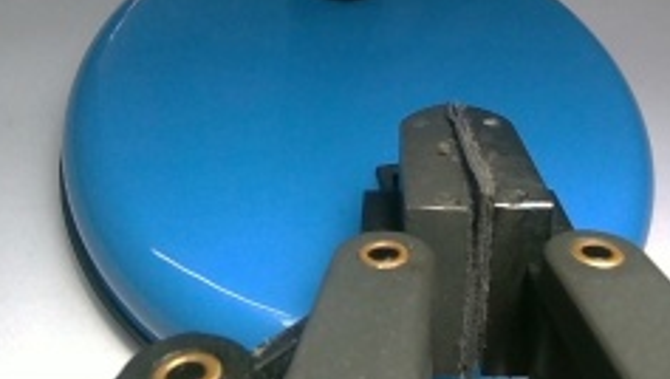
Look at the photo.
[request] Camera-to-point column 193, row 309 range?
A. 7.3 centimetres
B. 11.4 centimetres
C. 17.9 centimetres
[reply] B.
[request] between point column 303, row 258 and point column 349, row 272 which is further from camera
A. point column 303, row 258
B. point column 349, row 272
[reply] A.
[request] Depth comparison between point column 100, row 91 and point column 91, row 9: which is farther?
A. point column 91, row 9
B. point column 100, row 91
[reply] A.
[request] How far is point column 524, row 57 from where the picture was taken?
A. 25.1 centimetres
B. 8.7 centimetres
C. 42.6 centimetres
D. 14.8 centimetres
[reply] D.
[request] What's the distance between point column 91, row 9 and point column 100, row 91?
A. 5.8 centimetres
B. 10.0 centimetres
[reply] A.
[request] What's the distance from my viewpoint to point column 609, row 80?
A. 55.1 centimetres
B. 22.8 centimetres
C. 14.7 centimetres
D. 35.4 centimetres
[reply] C.
